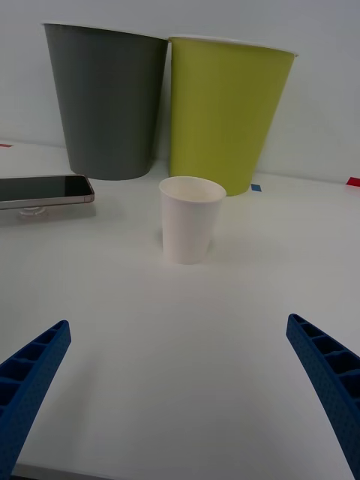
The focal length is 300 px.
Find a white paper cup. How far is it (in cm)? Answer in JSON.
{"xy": [191, 219], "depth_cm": 29.5}
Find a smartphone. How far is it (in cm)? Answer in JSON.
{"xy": [41, 189], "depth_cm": 37.8}
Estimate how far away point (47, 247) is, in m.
0.34
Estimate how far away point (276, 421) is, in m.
0.20
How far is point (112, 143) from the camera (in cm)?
49.7
